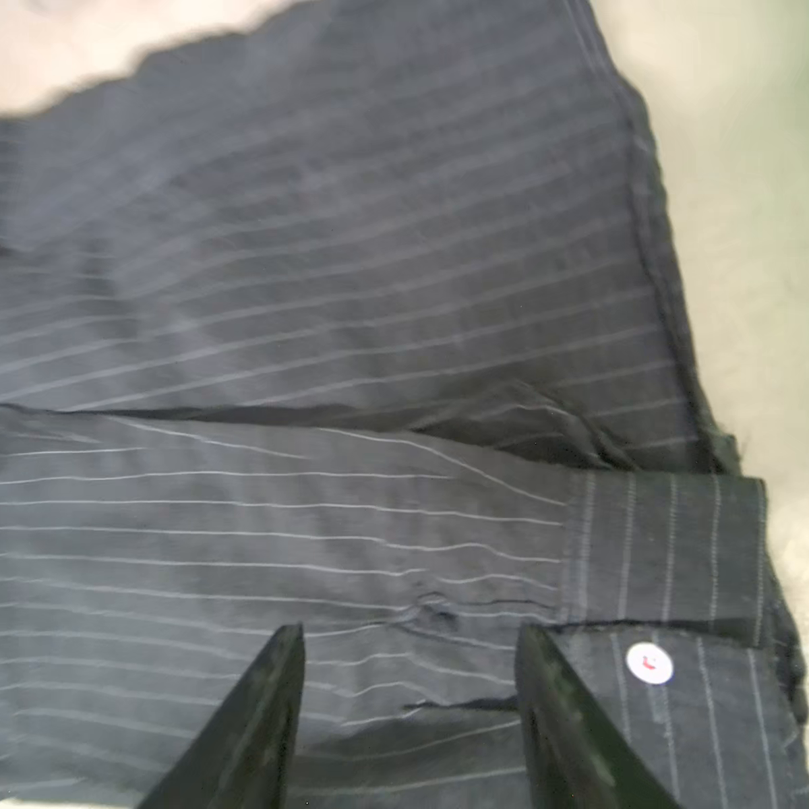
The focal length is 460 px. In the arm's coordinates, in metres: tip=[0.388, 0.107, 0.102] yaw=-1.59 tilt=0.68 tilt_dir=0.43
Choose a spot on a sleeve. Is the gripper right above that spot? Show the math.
Sleeve: pixel (261, 533)
Going straight down, the gripper lands at: (469, 580)
Error right in the image ≈ -0.085 m
Error up in the image ≈ 0.011 m
Image right, in the arm's axes = (cos(yaw), sin(yaw)) = (cos(-1.59), sin(-1.59)) = (-0.019, -1.000)
Image up, in the arm's axes = (-sin(yaw), cos(yaw)) = (1.000, -0.019)
Move = error right · image right + error up · image up = -0.085 · (-0.019, -1.000) + 0.011 · (1.000, -0.019) = (0.013, 0.085) m
Target = tip + move = (0.388, 0.107) + (0.013, 0.085) = (0.401, 0.192) m
Distance to move = √(0.013² + 0.085²) = 0.086 m
Lined up (within 0.02 m)? 0.086 ≥ 0.02, so no
